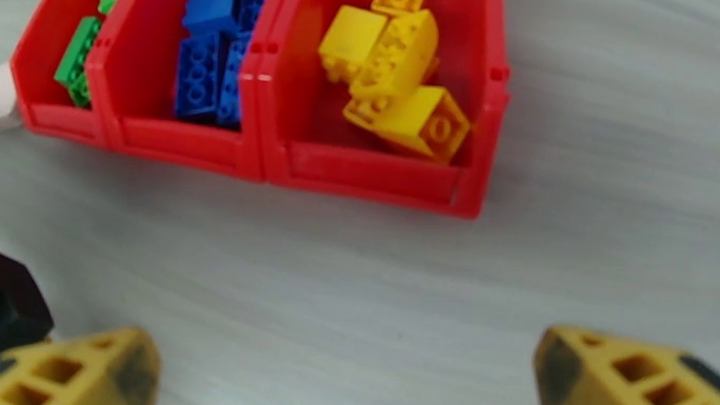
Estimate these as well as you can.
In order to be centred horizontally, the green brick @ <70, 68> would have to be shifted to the right.
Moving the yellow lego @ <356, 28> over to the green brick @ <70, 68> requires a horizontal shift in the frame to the left.
